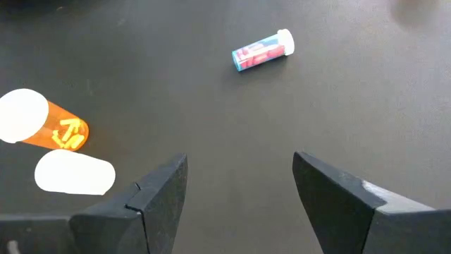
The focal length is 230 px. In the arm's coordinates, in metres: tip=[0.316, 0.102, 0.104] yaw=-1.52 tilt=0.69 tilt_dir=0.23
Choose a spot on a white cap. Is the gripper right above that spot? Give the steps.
White cap: at (21, 115)
Spot straight below the gripper: (252, 184)
Offset right in the picture: about -0.188 m
Offset up in the picture: about 0.052 m
Picture right, in the arm's axes = (cos(yaw), sin(yaw)) = (cos(-1.52), sin(-1.52)) = (0.051, -0.999)
Picture up, in the arm's axes = (-sin(yaw), cos(yaw)) = (0.999, 0.051)
Move = offset right * picture right + offset up * picture up = -0.188 * (0.051, -0.999) + 0.052 * (0.999, 0.051) = (0.042, 0.190) m
Goal = tip + move = (0.316, 0.102) + (0.042, 0.190) = (0.358, 0.292) m
Length of the move = sqrt(0.042^2 + 0.190^2) = 0.195 m
Lined up (within 0.02 m)? 0.195 >= 0.02, so no
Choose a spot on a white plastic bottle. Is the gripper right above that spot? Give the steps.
White plastic bottle: at (74, 173)
Spot straight below the gripper: (252, 184)
Offset right in the picture: about -0.139 m
Offset up in the picture: about 0.004 m
Picture right, in the arm's axes = (cos(yaw), sin(yaw)) = (cos(-1.52), sin(-1.52)) = (0.051, -0.999)
Picture up, in the arm's axes = (-sin(yaw), cos(yaw)) = (0.999, 0.051)
Move = offset right * picture right + offset up * picture up = -0.139 * (0.051, -0.999) + 0.004 * (0.999, 0.051) = (-0.003, 0.139) m
Goal = tip + move = (0.316, 0.102) + (-0.003, 0.139) = (0.313, 0.241) m
Length of the move = sqrt((-0.003)^2 + 0.139^2) = 0.139 m
Lined up (within 0.02 m)? 0.139 >= 0.02, so no
